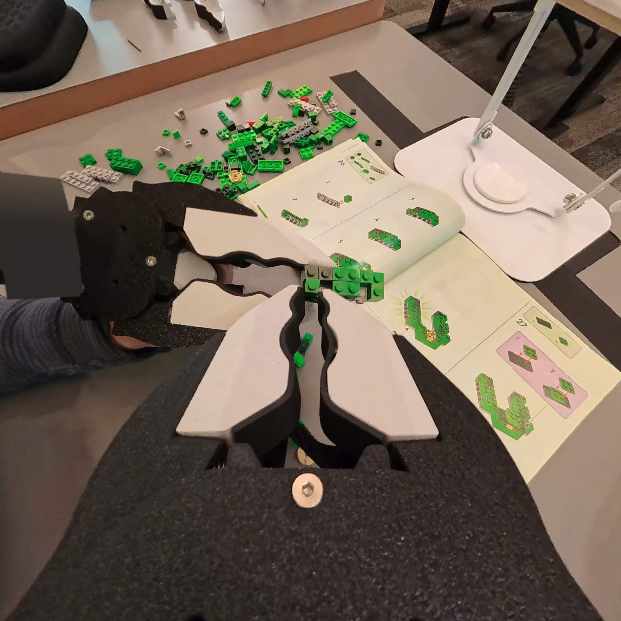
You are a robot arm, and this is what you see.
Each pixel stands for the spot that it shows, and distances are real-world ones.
**Measure the spot at (603, 250) to the spot at (456, 555), straight line.**
My estimate is 40.7 cm.

**Measure the spot at (309, 237) to the spot at (499, 273), straight line.**
My estimate is 20.7 cm.

**Measure the spot at (315, 458) to the spot at (23, 134), straight line.**
My estimate is 54.7 cm.

**Tell me how far into the scene the spot at (309, 237) sits, measured from the camera.**
Close to 28.9 cm.

**which of the spot at (403, 132) and the spot at (499, 273) does the camera see from farther away**
The spot at (403, 132) is further away.

**So how far away from us is the spot at (23, 134) in this picture?**
That's 35.1 cm.

**Depth reading at the spot at (456, 555)?**
Depth: 4.2 cm.

